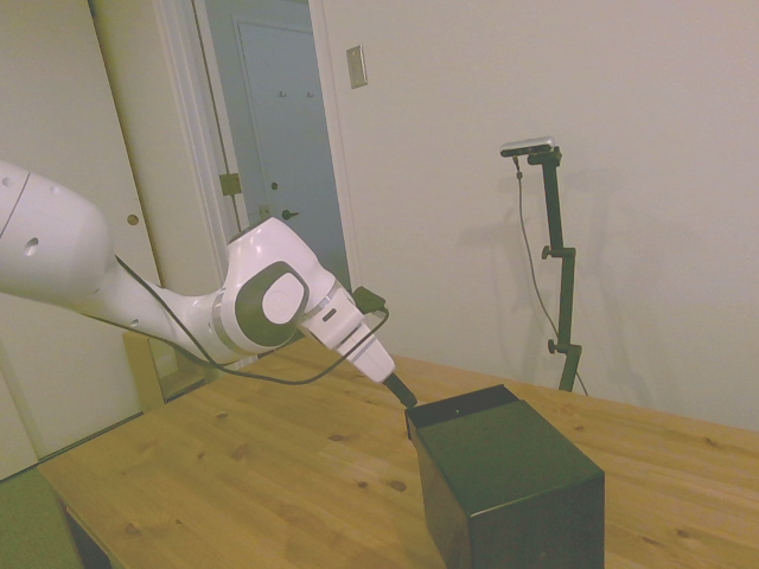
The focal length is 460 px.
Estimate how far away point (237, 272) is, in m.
0.56
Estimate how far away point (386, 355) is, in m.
0.61
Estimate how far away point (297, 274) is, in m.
0.58
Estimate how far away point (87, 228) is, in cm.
41.3
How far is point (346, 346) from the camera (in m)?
0.60
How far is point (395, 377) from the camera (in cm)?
66.4
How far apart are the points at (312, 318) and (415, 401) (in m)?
0.21
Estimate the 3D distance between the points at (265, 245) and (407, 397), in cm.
30.3
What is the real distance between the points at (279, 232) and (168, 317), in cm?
17.0
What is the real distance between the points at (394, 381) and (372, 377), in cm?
7.0
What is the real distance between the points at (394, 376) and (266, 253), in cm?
25.0
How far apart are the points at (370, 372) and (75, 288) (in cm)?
33.9
